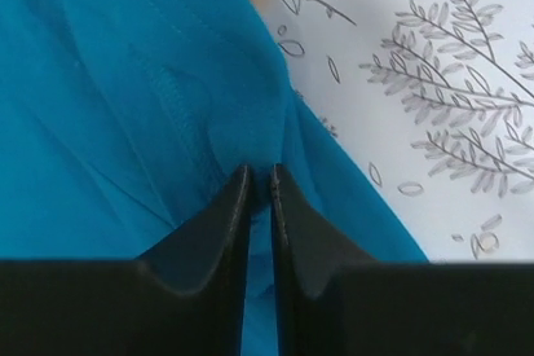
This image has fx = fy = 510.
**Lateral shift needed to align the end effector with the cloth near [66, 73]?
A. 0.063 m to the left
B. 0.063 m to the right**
A

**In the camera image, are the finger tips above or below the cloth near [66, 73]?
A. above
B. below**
B

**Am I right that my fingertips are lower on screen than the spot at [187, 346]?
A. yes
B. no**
B

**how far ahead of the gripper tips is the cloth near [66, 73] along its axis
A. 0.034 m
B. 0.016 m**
A

